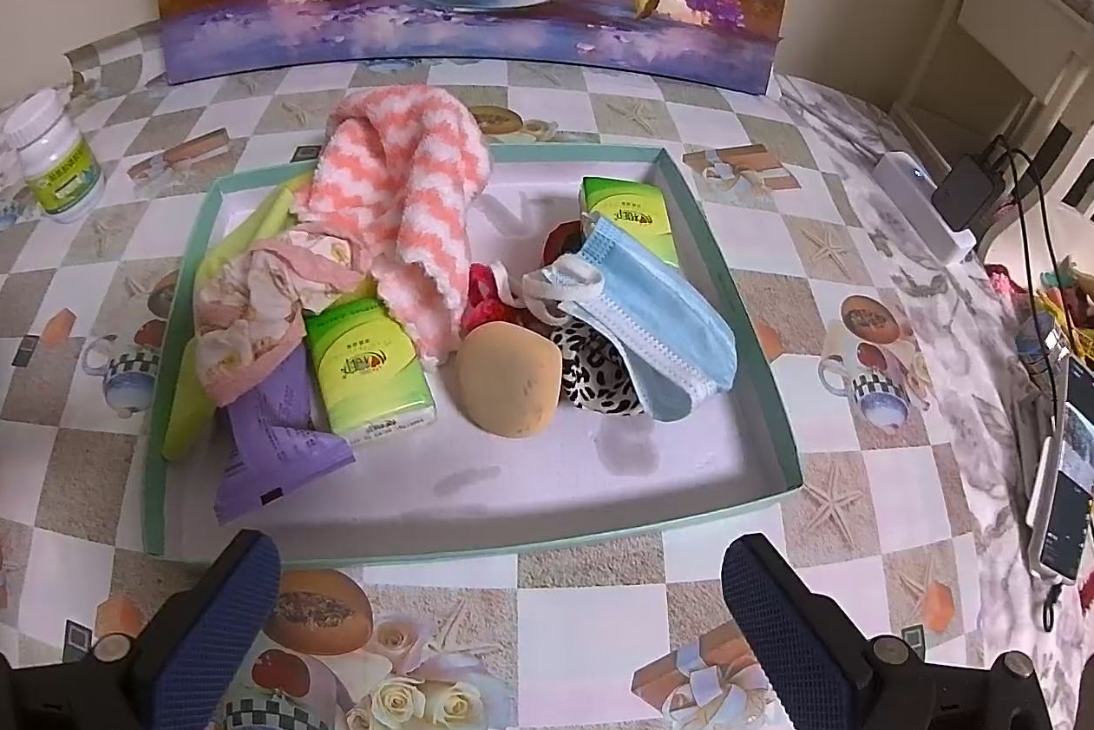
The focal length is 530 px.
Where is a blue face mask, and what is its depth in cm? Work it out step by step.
Pixel: (677, 348)
Opposite edges: (564, 256), (719, 392)
Span in the image = sqrt((719 - 564)^2 + (392 - 256)^2) = 206 px
Real span ≈ 8.3 cm
Distance from the camera = focal length * real span / span in the image = 530 * 8.3 / 206 = 21.4 cm
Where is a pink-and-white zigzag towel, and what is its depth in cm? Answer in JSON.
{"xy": [388, 199], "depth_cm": 26.0}
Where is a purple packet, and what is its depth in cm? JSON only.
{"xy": [281, 454], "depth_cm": 19.6}
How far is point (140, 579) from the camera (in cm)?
20.1
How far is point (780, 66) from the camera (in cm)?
46.5
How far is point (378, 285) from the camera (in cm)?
23.4
